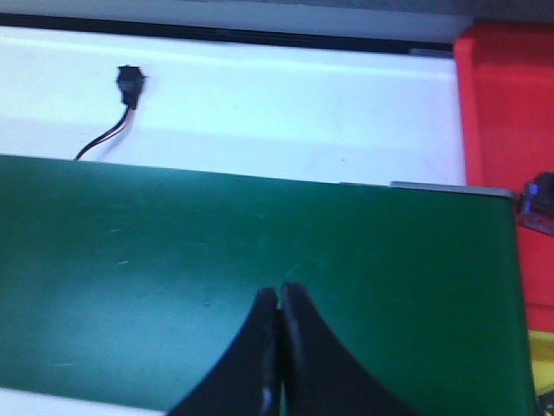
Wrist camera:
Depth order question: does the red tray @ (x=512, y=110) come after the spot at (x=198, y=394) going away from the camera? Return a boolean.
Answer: true
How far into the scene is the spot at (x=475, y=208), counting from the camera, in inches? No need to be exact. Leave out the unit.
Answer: 11
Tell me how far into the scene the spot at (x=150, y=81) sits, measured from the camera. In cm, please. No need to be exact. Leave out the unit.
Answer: 41
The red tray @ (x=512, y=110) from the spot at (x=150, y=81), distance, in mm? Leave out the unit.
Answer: 318
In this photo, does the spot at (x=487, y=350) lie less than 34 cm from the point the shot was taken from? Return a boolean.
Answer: true
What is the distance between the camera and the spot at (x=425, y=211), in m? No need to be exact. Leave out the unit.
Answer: 0.27
